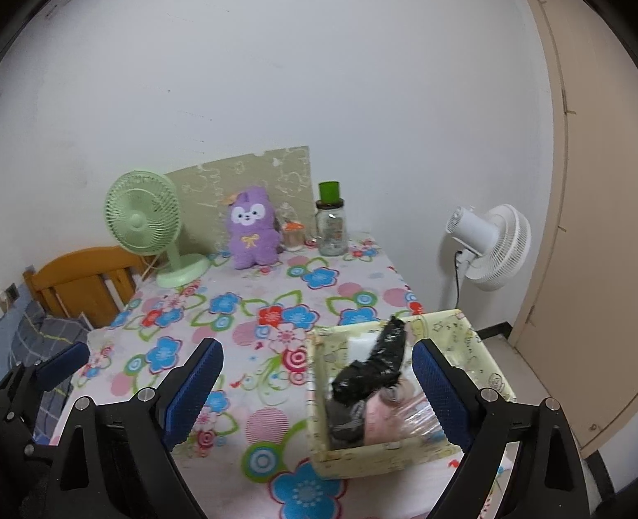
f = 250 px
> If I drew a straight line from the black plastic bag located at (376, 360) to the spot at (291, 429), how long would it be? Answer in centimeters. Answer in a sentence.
The direct distance between the black plastic bag located at (376, 360) and the spot at (291, 429) works out to 14.6 centimetres.
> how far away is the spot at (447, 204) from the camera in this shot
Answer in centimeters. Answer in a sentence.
The estimated depth of the spot at (447, 204) from the camera is 78.8 centimetres.
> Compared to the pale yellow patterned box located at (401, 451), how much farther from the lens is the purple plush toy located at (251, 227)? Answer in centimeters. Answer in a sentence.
The extra depth of the purple plush toy located at (251, 227) over the pale yellow patterned box located at (401, 451) is 48.8 centimetres.
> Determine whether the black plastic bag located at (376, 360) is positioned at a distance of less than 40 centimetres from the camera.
yes
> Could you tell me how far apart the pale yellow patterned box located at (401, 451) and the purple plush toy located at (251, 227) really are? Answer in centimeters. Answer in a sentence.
The Euclidean distance from the pale yellow patterned box located at (401, 451) to the purple plush toy located at (251, 227) measures 59.0 centimetres.
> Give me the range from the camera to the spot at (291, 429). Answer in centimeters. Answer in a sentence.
The spot at (291, 429) has a depth from the camera of 26.1 centimetres.
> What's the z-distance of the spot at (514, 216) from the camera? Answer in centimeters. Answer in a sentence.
The spot at (514, 216) appears at a camera distance of 58.0 centimetres.
